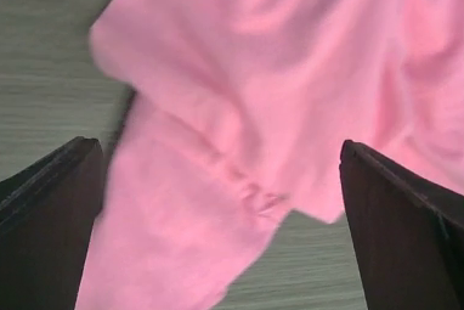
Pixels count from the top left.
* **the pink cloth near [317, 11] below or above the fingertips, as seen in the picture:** Above
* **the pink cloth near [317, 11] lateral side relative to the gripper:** Right
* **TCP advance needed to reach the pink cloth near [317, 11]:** 0.104 m
